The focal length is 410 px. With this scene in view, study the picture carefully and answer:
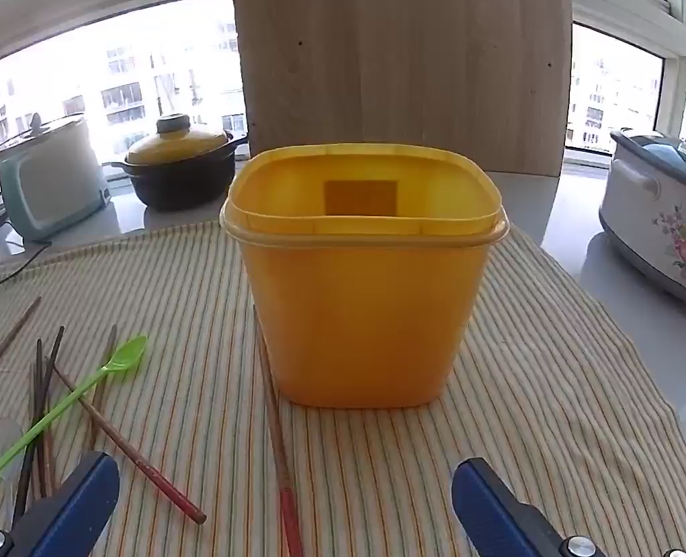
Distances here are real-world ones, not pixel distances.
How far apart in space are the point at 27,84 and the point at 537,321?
0.882 meters

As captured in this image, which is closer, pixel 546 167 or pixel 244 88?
pixel 244 88

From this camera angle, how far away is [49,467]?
0.201m

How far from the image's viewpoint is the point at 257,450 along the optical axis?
238 mm

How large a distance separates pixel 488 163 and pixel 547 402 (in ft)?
1.677

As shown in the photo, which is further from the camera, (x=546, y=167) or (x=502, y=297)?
(x=546, y=167)

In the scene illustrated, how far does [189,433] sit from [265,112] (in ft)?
1.627

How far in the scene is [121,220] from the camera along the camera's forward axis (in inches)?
20.72

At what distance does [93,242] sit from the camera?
465 millimetres

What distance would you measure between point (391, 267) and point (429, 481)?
132mm

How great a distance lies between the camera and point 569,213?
1.863ft

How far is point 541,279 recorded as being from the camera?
0.404 m

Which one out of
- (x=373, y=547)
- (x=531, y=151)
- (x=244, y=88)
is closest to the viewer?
(x=373, y=547)

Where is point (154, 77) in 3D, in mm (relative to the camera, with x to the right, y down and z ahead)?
(-311, -366, 616)

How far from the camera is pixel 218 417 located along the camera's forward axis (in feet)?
0.845

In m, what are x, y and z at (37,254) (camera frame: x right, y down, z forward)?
(-0.385, -0.045, 0.427)

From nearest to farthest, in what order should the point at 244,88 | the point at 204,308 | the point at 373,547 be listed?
the point at 373,547 → the point at 204,308 → the point at 244,88

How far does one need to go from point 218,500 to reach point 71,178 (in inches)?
20.18

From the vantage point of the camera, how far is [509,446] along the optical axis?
0.243 m

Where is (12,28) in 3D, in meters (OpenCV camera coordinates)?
(-0.517, -0.456, 0.435)

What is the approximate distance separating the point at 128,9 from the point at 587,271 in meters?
0.763

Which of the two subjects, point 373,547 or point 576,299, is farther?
point 576,299

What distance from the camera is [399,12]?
21.06 inches
